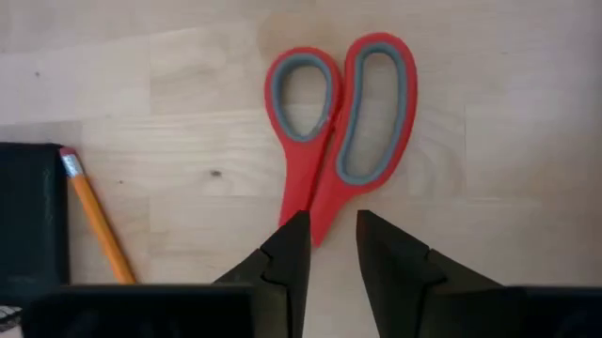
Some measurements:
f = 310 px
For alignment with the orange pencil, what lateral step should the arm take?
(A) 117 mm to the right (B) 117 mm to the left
(B)
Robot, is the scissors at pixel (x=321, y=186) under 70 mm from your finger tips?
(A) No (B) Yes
(B)
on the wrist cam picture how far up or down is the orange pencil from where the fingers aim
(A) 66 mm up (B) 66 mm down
(B)
